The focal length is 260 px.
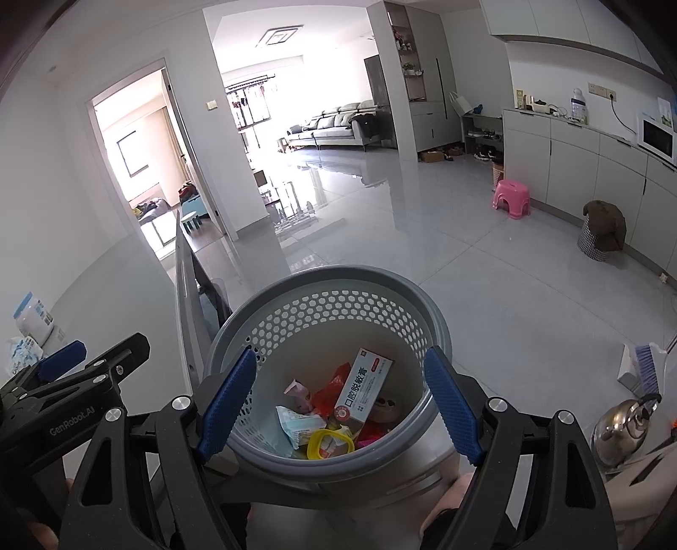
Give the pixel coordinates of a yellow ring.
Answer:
(330, 442)

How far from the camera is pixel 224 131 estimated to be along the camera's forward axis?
5.953 feet

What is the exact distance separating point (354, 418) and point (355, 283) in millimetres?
199

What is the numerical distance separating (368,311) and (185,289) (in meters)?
0.333

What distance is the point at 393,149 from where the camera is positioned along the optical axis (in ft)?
12.741

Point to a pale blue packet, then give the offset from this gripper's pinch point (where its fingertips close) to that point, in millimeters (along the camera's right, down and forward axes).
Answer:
(295, 423), offset (-69, 172, 232)

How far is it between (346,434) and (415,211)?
6.465 feet

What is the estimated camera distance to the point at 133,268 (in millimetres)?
537

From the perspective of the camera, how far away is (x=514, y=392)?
77.5 cm

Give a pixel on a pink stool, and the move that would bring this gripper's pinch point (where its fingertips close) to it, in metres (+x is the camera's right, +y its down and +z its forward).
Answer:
[512,196], offset (1.324, -0.745, 1.456)

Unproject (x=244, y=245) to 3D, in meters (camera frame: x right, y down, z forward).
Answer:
(-0.863, -0.396, 2.230)

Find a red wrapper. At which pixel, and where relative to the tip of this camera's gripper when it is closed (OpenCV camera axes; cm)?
[328,391], offset (-2.0, 12.9, 27.0)

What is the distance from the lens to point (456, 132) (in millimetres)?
3163

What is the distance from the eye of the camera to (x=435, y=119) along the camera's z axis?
9.496 feet

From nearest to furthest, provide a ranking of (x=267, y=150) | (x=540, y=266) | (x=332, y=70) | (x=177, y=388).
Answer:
(x=177, y=388) → (x=540, y=266) → (x=332, y=70) → (x=267, y=150)

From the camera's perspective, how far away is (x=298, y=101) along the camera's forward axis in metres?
5.258

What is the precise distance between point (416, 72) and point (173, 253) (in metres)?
3.598

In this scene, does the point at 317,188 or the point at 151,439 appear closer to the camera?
the point at 151,439

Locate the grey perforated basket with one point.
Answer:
[381,288]

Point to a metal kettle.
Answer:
(622,427)

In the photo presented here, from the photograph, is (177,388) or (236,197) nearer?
(177,388)

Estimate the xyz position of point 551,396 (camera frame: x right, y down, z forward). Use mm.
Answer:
(828, 421, 696)

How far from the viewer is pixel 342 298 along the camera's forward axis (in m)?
0.371
